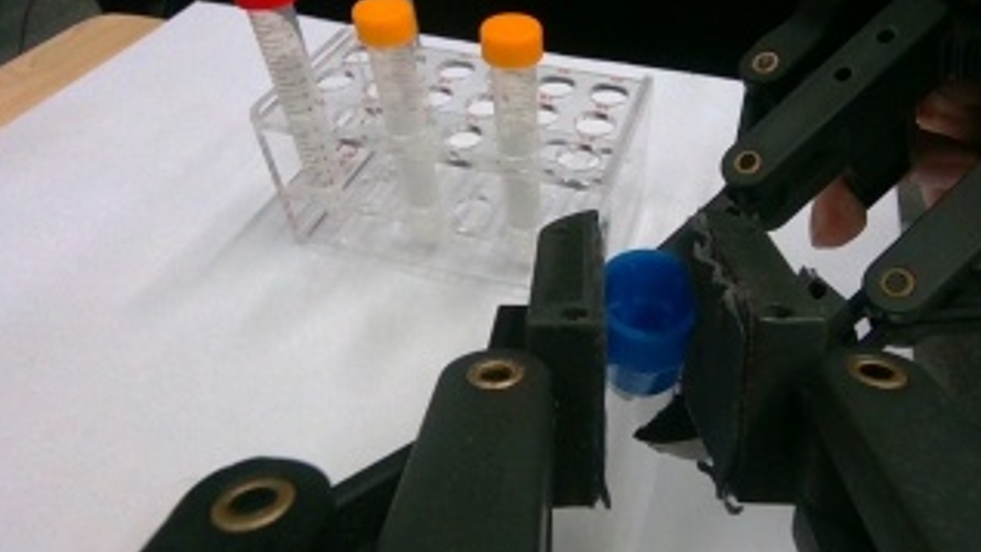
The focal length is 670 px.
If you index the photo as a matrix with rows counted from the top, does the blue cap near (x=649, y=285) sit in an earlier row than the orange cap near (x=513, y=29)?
no
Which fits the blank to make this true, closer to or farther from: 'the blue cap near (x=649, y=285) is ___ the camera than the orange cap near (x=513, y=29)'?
closer to
